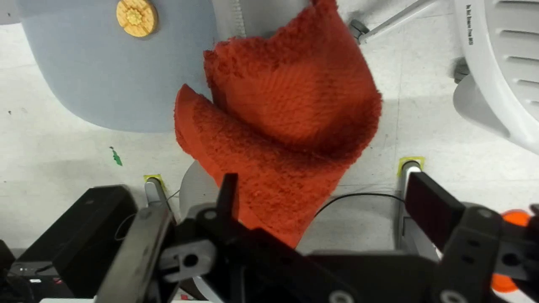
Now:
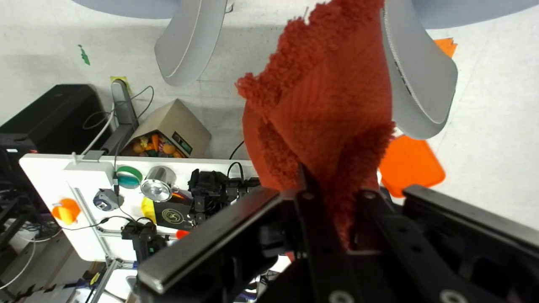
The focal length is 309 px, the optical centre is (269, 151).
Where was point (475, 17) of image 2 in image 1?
out of view
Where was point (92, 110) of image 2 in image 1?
[125, 214]
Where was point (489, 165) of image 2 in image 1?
out of view
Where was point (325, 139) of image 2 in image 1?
moved
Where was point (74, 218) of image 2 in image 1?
out of view
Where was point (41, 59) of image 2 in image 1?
[74, 164]
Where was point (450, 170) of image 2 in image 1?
out of view
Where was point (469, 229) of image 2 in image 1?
on the gripper
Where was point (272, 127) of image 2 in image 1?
moved
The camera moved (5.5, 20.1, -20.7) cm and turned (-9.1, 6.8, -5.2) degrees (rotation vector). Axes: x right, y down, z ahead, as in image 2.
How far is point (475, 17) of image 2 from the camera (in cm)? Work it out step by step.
In image 1: out of view, so can't triangulate
Estimated depth ≈ 73.3 cm
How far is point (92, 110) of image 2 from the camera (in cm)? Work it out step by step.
In image 1: (125, 214)
Lens distortion: small
Without the rotation = (125, 214) rotated by (9.1, -6.8, 5.2) degrees = (77, 151)
Parallax in y = 151 − 110 = 41 px
Pixels from centre = 151 − 151 = 0 px
Depth = (focal length × move down − pixels from centre × move ahead) ÷ parallax = (309 × 20.1 − 0 × (-20.7)) ÷ 41 = (6210.9 − 0) ÷ 41 = 6210.9 ÷ 41 = 151.5 cm
